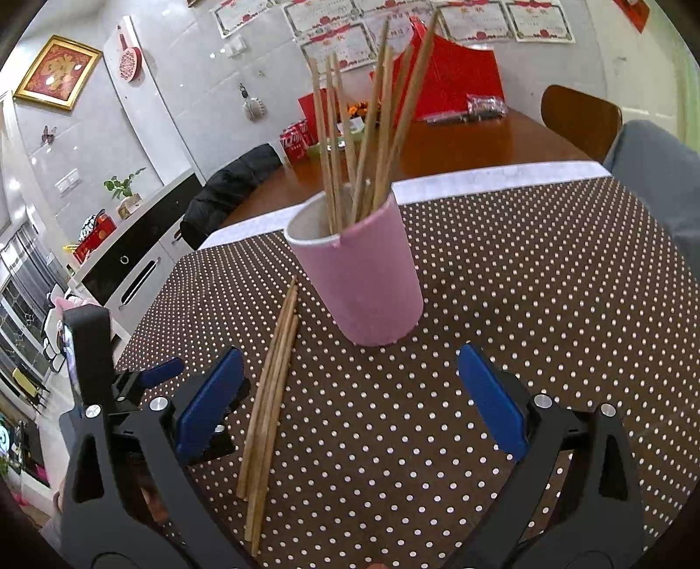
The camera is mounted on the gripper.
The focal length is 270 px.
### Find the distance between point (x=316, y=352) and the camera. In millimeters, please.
Approx. 236 mm

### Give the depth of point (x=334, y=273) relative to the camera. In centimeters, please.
Approx. 17.0 cm

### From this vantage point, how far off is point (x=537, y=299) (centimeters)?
Approx. 18.4 cm

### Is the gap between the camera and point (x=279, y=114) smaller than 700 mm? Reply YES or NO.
NO

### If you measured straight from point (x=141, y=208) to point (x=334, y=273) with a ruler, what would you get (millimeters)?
Approx. 1295 mm

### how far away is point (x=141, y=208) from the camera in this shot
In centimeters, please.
Approx. 96.3 cm

